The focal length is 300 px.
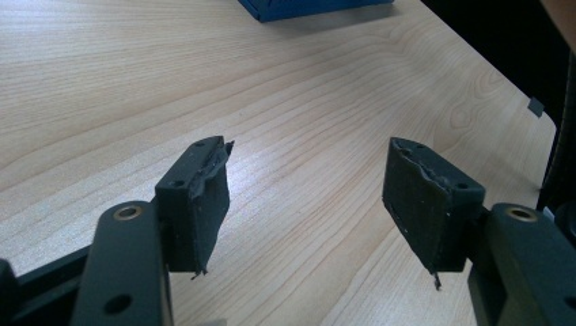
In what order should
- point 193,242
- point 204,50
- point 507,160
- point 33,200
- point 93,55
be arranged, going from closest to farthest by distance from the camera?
point 193,242
point 33,200
point 93,55
point 204,50
point 507,160

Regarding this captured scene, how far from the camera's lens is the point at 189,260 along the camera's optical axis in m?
0.079

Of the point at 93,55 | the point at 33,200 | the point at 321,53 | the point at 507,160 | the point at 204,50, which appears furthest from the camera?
the point at 507,160

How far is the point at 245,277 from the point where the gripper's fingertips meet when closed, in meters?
0.068

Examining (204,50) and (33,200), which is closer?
(33,200)

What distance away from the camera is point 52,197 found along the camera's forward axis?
0.122 metres

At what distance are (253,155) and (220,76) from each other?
63 millimetres

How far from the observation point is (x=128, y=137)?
149mm

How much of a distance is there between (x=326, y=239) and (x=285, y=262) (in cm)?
2.8

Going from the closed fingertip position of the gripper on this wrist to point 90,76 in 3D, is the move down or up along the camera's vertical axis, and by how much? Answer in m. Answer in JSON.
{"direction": "up", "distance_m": 0.042}

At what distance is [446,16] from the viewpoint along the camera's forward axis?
50.5 cm

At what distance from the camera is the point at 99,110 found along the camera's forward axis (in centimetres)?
15.1

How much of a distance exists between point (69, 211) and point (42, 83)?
72 millimetres

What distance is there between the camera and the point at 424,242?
0.279ft

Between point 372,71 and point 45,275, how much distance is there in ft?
0.921

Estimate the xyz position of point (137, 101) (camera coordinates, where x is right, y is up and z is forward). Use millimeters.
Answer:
(-83, 34, 163)

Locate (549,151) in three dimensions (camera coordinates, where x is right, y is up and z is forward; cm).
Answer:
(30.7, 1.4, 34.4)

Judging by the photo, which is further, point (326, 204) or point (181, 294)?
point (326, 204)

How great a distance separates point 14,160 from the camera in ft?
0.407

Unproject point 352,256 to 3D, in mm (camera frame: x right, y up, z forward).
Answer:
(36, -52, 163)

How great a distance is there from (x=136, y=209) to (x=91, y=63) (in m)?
0.135

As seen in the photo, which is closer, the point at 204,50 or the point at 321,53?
the point at 204,50

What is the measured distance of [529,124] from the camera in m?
0.363

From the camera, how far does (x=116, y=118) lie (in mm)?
152

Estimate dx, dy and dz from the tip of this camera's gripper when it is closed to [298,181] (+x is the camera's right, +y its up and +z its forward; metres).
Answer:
(0.001, -0.016, 0.069)

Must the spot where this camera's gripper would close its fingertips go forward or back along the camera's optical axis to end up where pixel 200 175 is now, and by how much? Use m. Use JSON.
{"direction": "back", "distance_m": 0.026}
